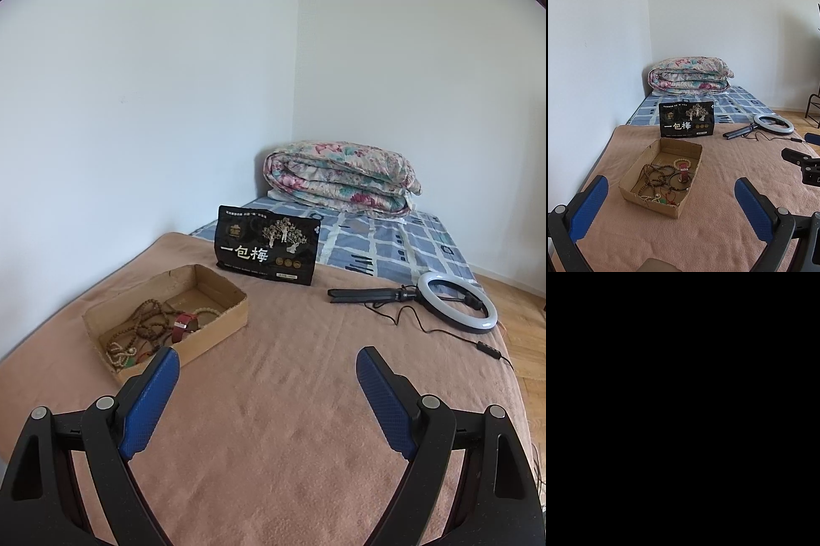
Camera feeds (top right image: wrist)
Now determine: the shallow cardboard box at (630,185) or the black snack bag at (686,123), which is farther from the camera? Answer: the black snack bag
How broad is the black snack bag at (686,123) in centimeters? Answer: 15 cm
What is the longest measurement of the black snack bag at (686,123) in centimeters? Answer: 24 cm
